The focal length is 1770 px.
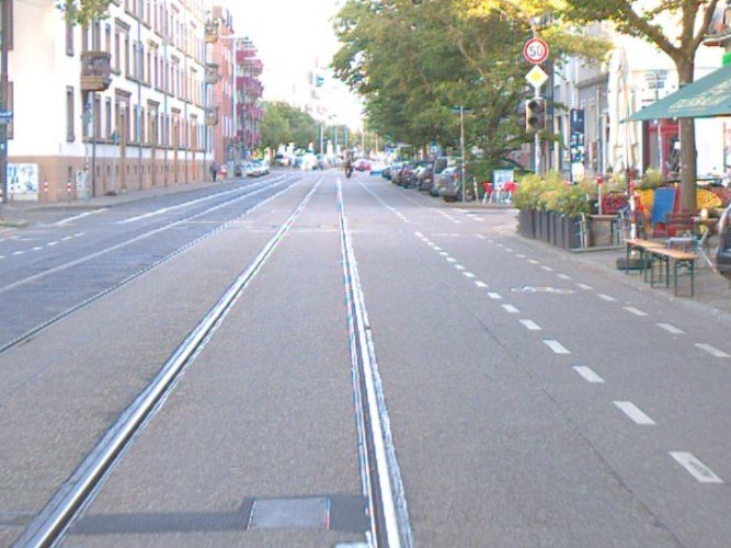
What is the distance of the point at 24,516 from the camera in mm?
7953

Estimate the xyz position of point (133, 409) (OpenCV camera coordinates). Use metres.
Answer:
(-1.47, 0.81, 11.30)

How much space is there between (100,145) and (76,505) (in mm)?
70804

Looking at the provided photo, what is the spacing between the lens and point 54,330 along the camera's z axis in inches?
669

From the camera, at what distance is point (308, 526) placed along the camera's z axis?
766 centimetres

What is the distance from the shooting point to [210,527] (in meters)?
7.65

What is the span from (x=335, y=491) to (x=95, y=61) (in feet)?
223

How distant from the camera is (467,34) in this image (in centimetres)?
6882

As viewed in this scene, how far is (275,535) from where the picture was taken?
750 cm

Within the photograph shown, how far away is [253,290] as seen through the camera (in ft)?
72.0

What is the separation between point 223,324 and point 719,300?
603 centimetres

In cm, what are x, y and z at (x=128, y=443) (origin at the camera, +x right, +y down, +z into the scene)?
(-134, 90, 1006)

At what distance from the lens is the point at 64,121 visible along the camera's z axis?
223 ft

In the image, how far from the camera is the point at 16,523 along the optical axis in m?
7.81

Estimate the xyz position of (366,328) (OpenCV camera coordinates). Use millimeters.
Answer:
(14, 484, 16848)
